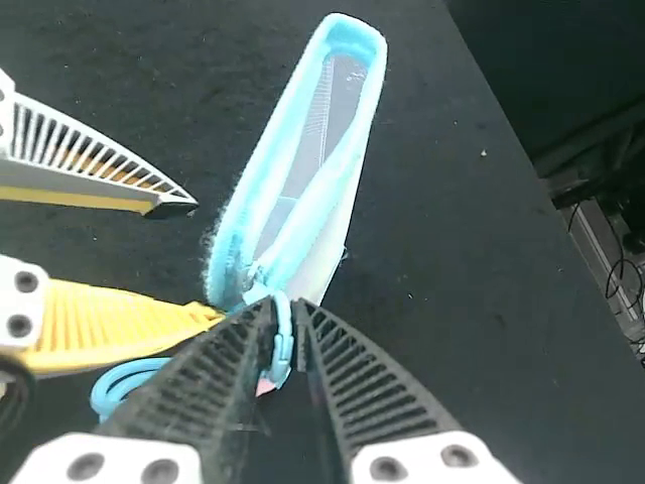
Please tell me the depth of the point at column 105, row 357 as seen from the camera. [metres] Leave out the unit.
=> 0.14
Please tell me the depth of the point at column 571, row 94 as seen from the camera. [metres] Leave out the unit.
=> 0.63
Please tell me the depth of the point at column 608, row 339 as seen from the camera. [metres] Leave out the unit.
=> 0.43
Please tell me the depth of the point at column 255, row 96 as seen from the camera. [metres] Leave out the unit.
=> 0.40
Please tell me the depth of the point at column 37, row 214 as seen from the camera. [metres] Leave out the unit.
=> 0.31
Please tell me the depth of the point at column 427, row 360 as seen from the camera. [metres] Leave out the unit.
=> 0.37
